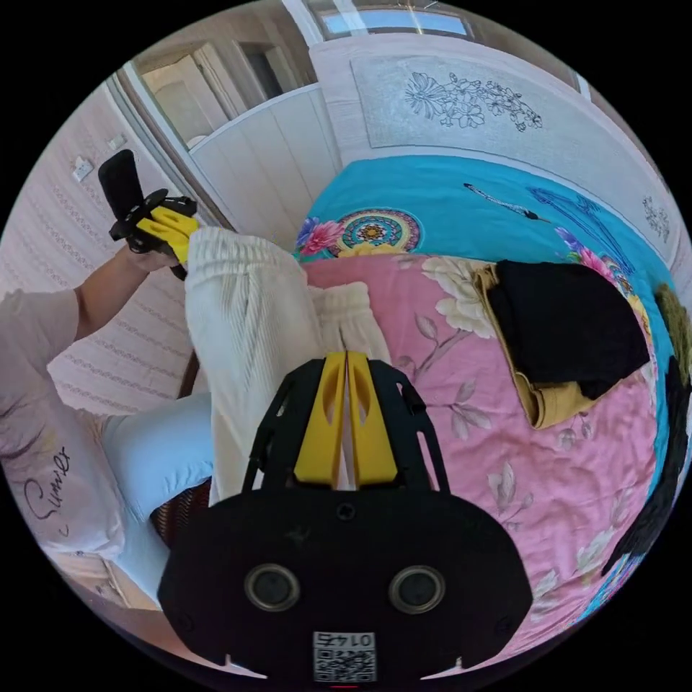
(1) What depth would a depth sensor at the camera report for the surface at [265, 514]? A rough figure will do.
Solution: Approximately 42 mm.
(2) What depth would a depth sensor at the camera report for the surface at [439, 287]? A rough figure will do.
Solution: Approximately 222 mm.
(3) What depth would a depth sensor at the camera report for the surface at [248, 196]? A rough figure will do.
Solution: Approximately 714 mm.
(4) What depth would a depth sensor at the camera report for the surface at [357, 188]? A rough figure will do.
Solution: Approximately 373 mm.
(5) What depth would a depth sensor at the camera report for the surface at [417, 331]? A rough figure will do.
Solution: Approximately 208 mm.
